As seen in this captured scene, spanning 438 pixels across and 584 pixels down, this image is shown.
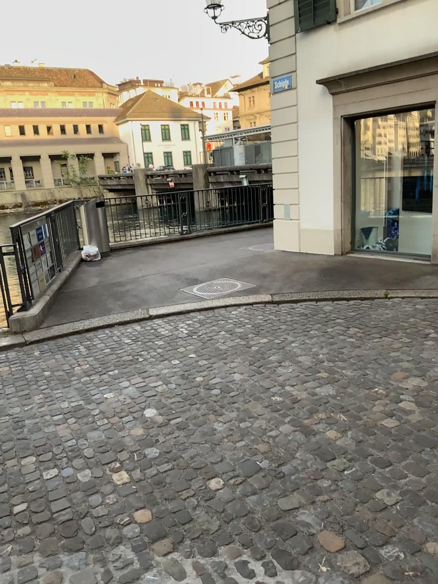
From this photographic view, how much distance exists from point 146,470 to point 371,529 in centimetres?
122

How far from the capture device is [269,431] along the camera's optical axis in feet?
9.68

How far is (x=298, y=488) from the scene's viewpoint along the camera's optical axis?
2385 mm

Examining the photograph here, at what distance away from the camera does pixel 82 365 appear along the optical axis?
177 inches

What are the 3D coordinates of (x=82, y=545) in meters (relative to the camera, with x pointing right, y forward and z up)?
(-0.61, 2.16, -1.13)

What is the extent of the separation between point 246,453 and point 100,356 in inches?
93.9

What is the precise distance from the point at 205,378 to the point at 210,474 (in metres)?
1.33

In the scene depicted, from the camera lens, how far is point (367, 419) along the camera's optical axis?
9.68 feet

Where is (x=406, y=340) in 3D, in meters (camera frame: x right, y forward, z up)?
(1.61, 4.22, -0.43)

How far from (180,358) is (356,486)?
7.56ft

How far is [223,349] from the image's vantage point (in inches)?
177

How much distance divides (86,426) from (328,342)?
87.3 inches

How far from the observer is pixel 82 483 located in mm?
2619

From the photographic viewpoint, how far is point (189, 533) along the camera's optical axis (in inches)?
85.0

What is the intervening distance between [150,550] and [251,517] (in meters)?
0.46

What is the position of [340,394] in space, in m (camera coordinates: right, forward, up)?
(0.82, 3.33, -0.71)

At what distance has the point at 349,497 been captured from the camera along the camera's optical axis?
2.28 meters

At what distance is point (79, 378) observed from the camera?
4176mm
